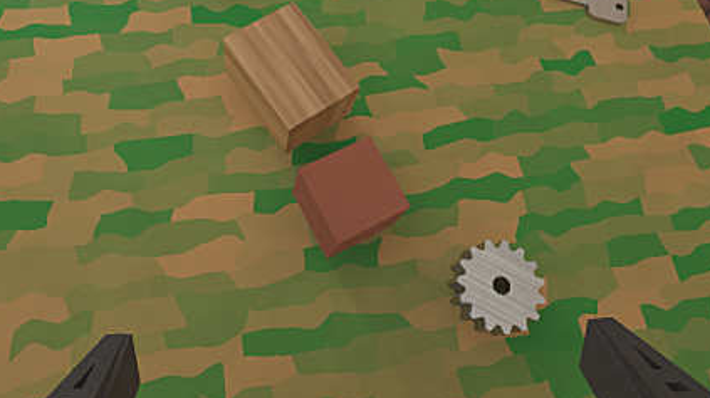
<question>What's the distance from the claw tips to the block at <348, 197>?</question>
<answer>2.8 in.</answer>
<question>Euclidean distance, fingertips → the block at <289, 76>?</question>
<answer>4.4 in.</answer>
<question>How should I move, left or right, to get my gripper in line with the gear?</question>
<answer>Right.</answer>
